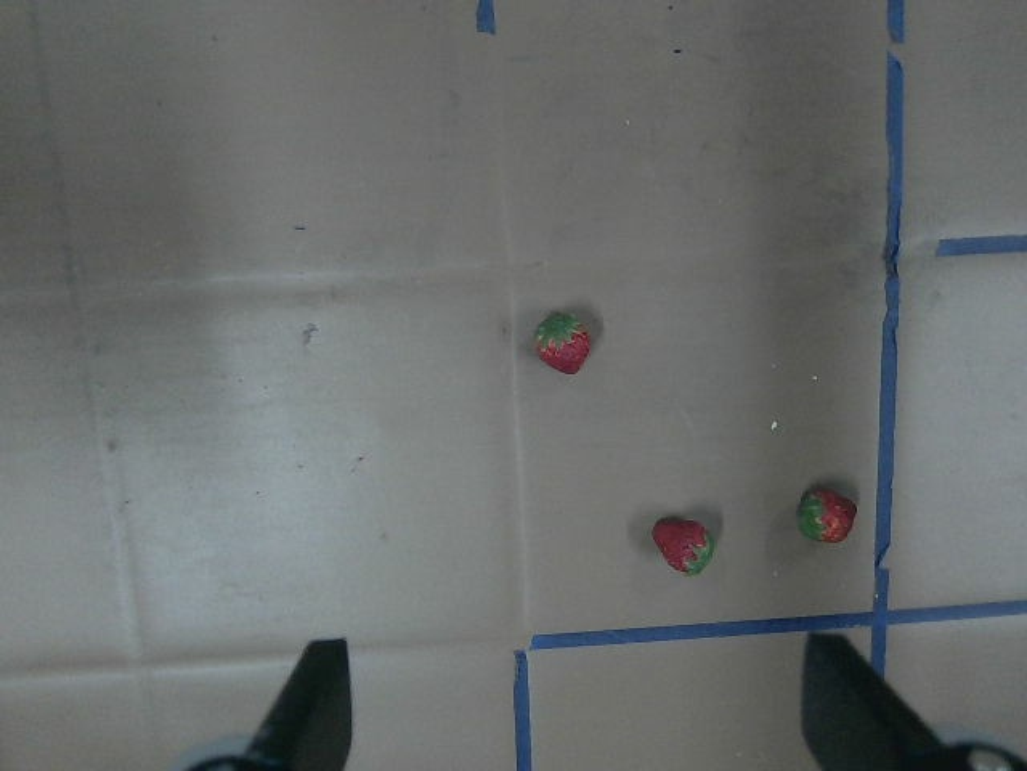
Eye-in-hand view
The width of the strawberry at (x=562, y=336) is 1.3 in.
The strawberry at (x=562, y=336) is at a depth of 16.9 in.
